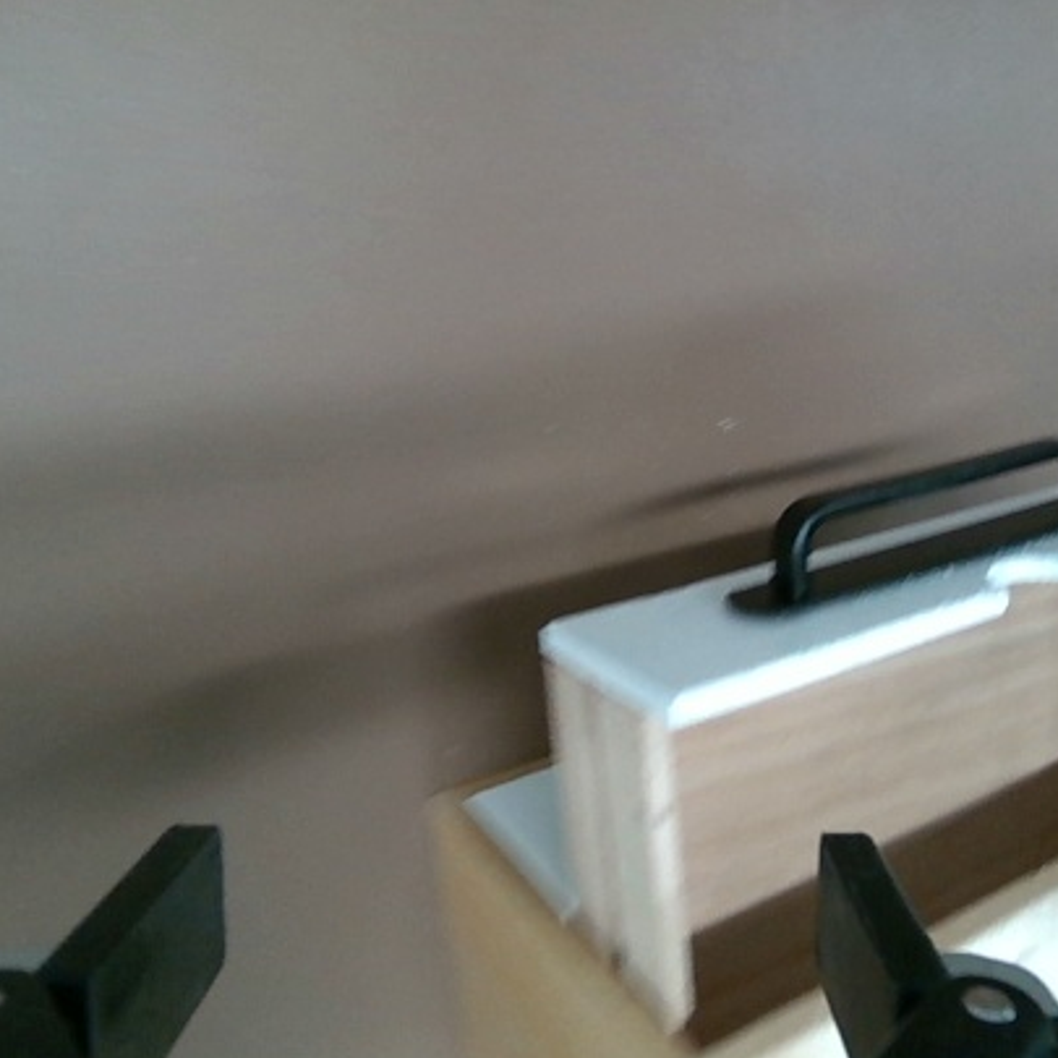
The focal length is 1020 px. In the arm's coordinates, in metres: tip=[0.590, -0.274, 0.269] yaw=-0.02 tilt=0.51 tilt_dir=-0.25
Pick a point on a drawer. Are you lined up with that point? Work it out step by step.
Drawer: pixel (920, 690)
Going straight down, the gripper lands at: (227, 511)
Error right in the image ≈ 0.271 m
Error up in the image ≈ -0.097 m
Image right, in the arm's axes = (cos(yaw), sin(yaw)) = (cos(-0.02), sin(-0.02)) = (1.000, -0.020)
Image up, in the arm's axes = (-sin(yaw), cos(yaw)) = (0.020, 1.000)
Move = error right * image right + error up * image up = 0.271 * (1.000, -0.020) + (-0.097) * (0.020, 1.000) = (0.269, -0.102) m
Target = tip + move = (0.590, -0.274) + (0.269, -0.102) = (0.859, -0.376) m
Length of the move = sqrt(0.269^2 + (-0.102)^2) = 0.288 m
Lined up (within 0.02 m)? 0.288 >= 0.02, so no
